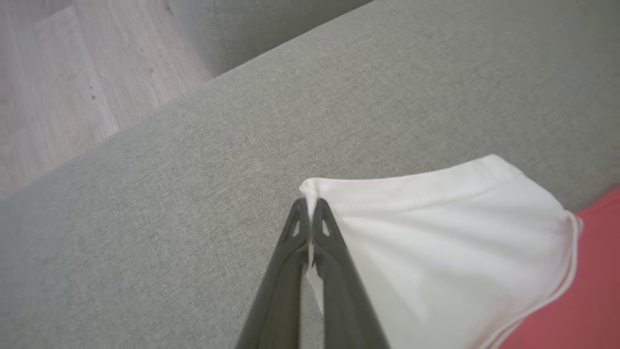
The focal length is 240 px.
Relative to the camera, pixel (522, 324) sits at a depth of 13 cm.
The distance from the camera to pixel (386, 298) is 13 cm.
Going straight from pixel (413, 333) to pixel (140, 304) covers 16 cm.
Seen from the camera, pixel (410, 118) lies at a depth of 16 cm.
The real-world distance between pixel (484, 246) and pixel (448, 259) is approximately 2 cm.
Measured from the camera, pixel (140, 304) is 14 cm away.
